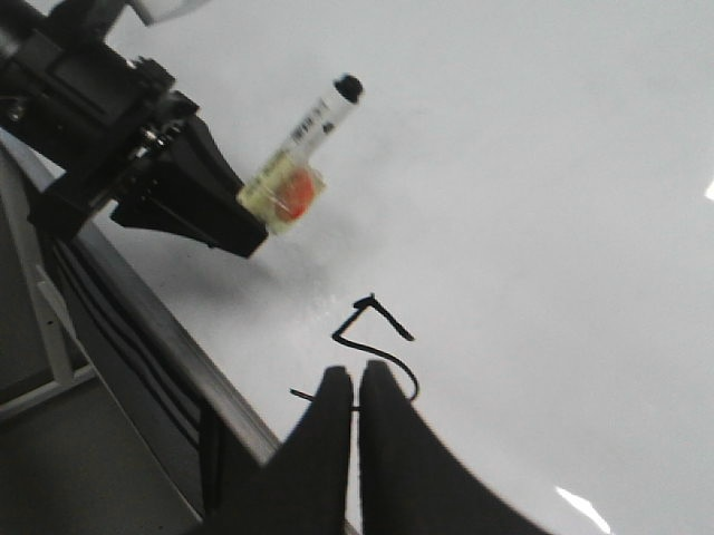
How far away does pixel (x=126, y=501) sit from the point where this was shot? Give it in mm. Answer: Estimated at 1196 millimeters.
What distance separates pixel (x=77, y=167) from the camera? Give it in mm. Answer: Close to 237 millimeters.
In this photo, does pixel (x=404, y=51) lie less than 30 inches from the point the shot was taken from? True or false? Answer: True.
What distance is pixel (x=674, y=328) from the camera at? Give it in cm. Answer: Looks like 27.9 centimeters.
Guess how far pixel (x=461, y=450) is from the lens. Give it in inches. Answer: Approximately 12.2 inches.
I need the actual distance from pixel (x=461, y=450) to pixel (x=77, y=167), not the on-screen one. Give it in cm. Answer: 24.4 centimeters
